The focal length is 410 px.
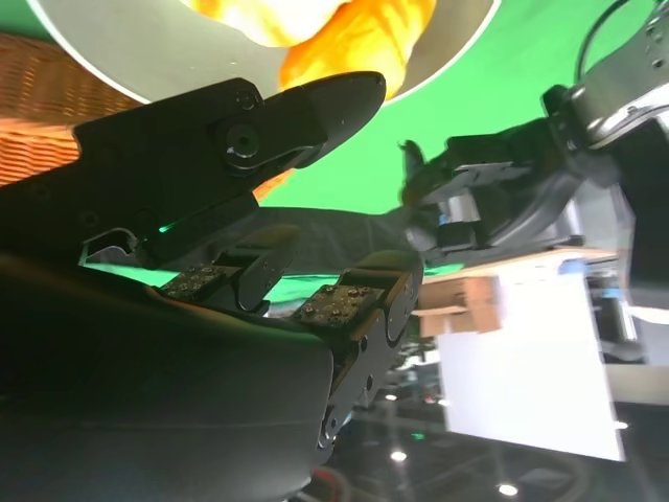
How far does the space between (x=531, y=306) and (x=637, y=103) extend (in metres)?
2.086

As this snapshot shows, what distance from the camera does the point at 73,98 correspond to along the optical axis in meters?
0.272

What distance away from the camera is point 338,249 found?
3.620 feet

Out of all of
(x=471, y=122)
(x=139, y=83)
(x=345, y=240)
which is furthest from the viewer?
(x=345, y=240)

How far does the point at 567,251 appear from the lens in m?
1.665

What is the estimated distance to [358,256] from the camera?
113.4 centimetres

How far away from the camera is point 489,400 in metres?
2.318

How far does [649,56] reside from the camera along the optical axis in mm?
213

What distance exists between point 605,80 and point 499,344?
2.238m

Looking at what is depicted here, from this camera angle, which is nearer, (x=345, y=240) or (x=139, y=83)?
(x=139, y=83)

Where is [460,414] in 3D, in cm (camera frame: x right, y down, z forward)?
(74.3, 101.4, 248.5)

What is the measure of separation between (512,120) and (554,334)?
1.803 m

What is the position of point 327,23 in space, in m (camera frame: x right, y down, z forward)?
(-0.006, -0.106, 0.188)

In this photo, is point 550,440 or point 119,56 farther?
point 550,440

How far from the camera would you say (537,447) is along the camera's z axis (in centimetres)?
212.2

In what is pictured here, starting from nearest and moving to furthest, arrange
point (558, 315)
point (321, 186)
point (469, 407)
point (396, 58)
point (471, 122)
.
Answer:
point (396, 58), point (471, 122), point (321, 186), point (558, 315), point (469, 407)

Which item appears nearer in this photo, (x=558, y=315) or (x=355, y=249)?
(x=355, y=249)

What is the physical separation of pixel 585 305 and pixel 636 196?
6.439 feet

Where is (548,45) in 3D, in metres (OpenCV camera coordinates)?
(0.196, -0.192, 0.378)

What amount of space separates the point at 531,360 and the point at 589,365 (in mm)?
278

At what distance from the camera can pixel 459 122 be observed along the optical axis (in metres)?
0.521

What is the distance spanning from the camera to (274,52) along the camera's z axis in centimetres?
28.4

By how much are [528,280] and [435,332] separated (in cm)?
58.1
